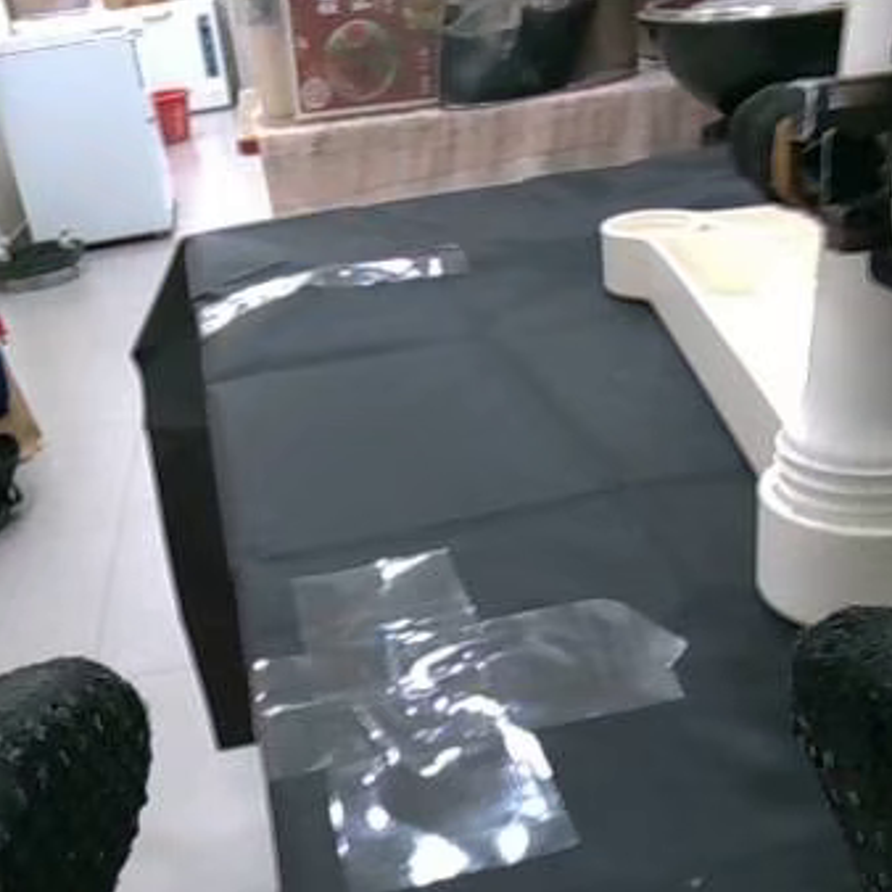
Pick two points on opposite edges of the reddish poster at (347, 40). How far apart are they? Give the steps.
Physical size ≈ 17.8 cm
Endpoints: (294, 40), (436, 40)
Size in pixels = 436 - 294 = 142 px
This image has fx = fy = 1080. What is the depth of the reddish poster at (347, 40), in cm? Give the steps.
Distance = focal length * physical size / size in pixels = 1080 * 17.8 / 142 = 135.4 cm
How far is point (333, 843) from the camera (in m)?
0.259
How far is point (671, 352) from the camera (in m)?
0.506
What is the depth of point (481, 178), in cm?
139.4
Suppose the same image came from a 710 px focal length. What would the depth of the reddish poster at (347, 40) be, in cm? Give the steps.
Distance = focal length * physical size / size in pixels = 710 * 17.8 / 142 = 89.0 cm
